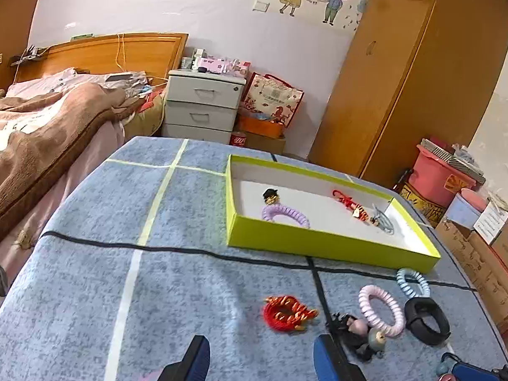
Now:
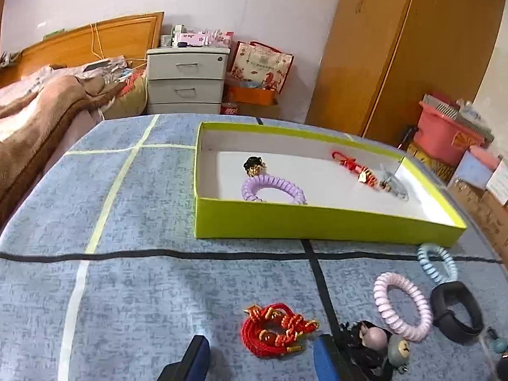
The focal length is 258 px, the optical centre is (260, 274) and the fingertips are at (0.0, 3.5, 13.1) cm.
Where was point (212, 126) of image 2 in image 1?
[238, 159]
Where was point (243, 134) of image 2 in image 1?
[262, 168]
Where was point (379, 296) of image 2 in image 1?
[362, 300]
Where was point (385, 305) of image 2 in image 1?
[367, 306]
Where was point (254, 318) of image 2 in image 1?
[273, 303]
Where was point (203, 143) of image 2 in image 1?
[231, 173]
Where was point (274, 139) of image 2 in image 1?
[287, 175]
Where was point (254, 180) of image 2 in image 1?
[272, 208]
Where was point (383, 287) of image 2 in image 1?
[366, 294]
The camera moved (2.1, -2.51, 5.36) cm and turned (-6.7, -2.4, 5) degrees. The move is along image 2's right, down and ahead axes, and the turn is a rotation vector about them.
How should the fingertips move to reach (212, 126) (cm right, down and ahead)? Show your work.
Same point in image 1: (238, 159)
Lens distortion: too large to triangulate
Depth by eye ≈ 24.0 cm
Right of the camera ≈ -5.1 cm
Down from the camera ≈ -15.9 cm
Offset = (right, down, depth) - fingertips = (-5.1, -15.9, 24.0) - (0.0, 3.5, 13.1) = (-5.1, -19.4, 10.9) cm
Between the fingers? no
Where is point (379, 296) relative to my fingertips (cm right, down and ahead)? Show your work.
Same point in image 1: (362, 300)
Lens distortion: small
Corrected for the turn = (362, 300) rotated by (6.7, 2.4, -5) degrees = (375, 260)
Parallax in y = 260 - 296 = -36 px
Pixels from centre = 260 - 274 = -14 px
Depth = (focal length * move down - pixels from centre * move ahead) / parallax = (258 * (-2.51) - (-14) * 5.36) / (-36) = (-647.58 - (-75.04)) / (-36) = -572.54 / (-36) = 15.9 cm
Right of the camera ≈ 7.9 cm
Down from the camera ≈ 1.4 cm
Offset = (right, down, depth) - fingertips = (7.9, 1.4, 15.9) - (0.0, 3.5, 13.1) = (7.9, -2.1, 2.8) cm
Between the fingers? no
